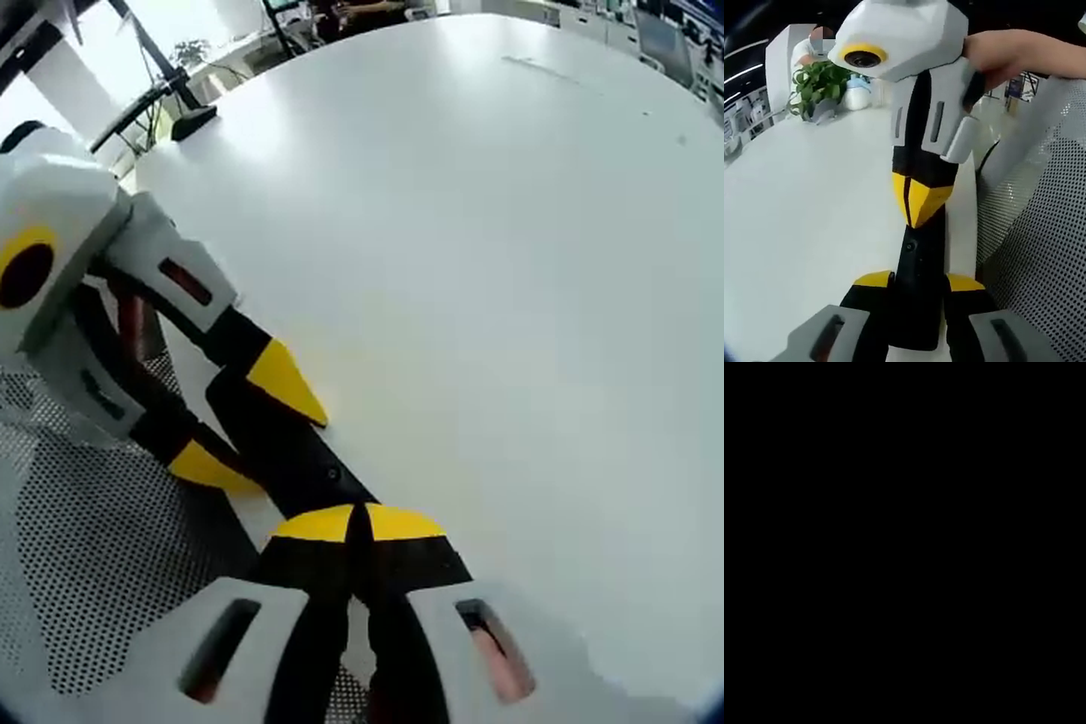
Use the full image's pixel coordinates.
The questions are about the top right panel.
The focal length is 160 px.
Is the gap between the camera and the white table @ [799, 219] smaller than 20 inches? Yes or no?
yes
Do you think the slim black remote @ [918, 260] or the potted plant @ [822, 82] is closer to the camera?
The slim black remote sits closer.
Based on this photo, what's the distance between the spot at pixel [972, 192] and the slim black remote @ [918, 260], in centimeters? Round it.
Somewhere around 12 centimeters.
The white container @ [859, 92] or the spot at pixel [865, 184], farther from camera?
The white container @ [859, 92], it's more distant.
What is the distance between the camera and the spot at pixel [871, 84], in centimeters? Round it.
Roughly 52 centimeters.
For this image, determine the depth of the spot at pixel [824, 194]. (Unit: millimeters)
203 millimeters or so.
